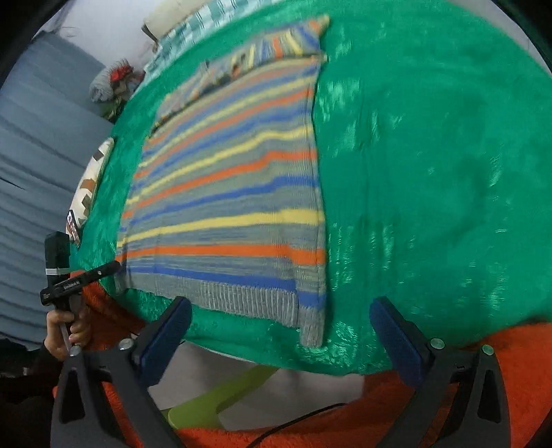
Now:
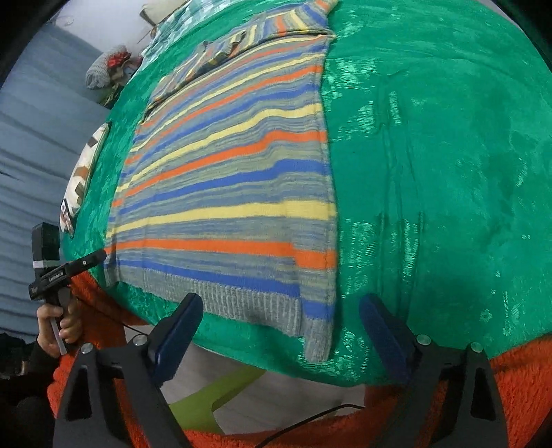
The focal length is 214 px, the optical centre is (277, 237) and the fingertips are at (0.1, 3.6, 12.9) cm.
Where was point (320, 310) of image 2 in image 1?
[312, 300]
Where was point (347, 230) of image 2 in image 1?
[334, 232]
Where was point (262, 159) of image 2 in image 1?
[262, 175]
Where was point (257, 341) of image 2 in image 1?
[260, 334]
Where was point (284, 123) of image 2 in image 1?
[280, 143]
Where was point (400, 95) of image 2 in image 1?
[381, 113]
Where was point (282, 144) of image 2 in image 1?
[279, 162]
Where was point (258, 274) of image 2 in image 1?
[260, 273]
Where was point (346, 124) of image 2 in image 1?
[334, 143]
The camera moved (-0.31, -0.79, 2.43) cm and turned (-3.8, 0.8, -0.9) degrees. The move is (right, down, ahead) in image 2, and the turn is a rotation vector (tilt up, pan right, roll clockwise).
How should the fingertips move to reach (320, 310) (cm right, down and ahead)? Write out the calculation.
In image 1: (312, 300)
Lens distortion: small
With the camera's turn undone = (312, 300) rotated by (3.8, -0.8, 0.9) degrees = (308, 285)
Shift in y = 285 - 310 = -25 px
Pixels from centre = 285 - 237 = 48 px
Depth = (focal length * move down - pixels from centre * move ahead) / shift = (214 * (-0.79) - 48 * 2.43) / (-25) = (-169.06 - 116.64) / (-25) = -285.7 / (-25) = 11.4 cm
Right of the camera ≈ 2.4 cm
Down from the camera ≈ 4.1 cm
Offset = (right, down, depth) - fingertips = (2.4, 4.1, 11.4) - (0.1, 3.6, 12.9) = (2.3, 0.5, -1.5) cm
If I closed now, would that point be between the fingertips? maybe
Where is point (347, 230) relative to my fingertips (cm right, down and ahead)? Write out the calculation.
In image 1: (334, 232)
Lens distortion: small
With the camera's turn undone = (334, 232) rotated by (3.8, -0.8, 0.9) degrees = (331, 219)
Shift in x = 331 - 347 = -16 px
Pixels from centre = 331 - 277 = 54 px
Depth = (focal length * move right - pixels from centre * move ahead) / shift = (214 * (-0.31) - 54 * 2.43) / (-16) = (-66.34 - 131.22) / (-16) = -197.56 / (-16) = 12.3 cm
Right of the camera ≈ 4.2 cm
Down from the camera ≈ -0.4 cm
Offset = (right, down, depth) - fingertips = (4.2, -0.4, 12.3) - (0.1, 3.6, 12.9) = (4.1, -4.0, -0.6) cm
If I closed now, would that point be between the fingertips? no
